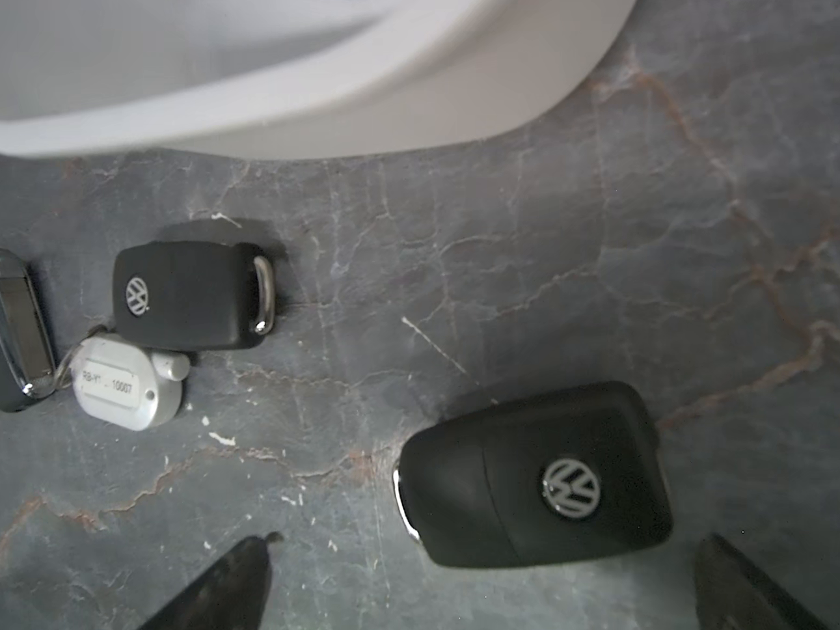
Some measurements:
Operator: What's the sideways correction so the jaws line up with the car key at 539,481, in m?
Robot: 0.011 m right, more or less.
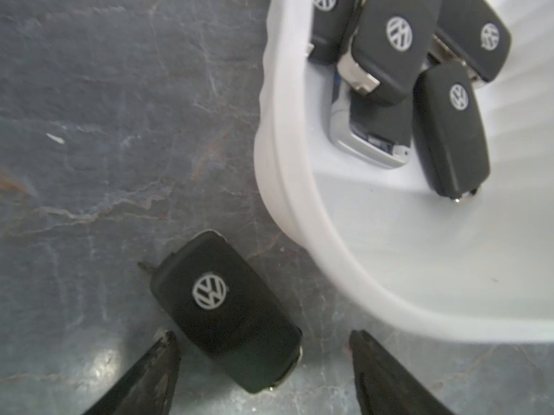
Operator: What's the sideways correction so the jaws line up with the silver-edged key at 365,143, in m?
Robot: 0.045 m right, more or less.
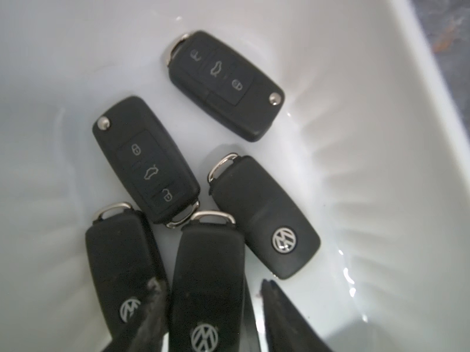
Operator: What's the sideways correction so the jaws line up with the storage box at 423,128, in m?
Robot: 0.069 m right, more or less.
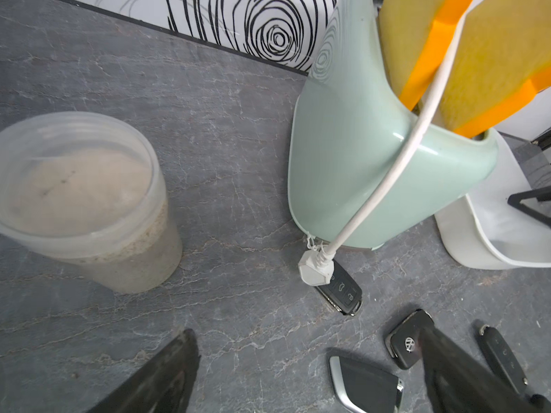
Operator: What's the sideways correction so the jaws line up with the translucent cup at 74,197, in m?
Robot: 0.102 m left, more or less.
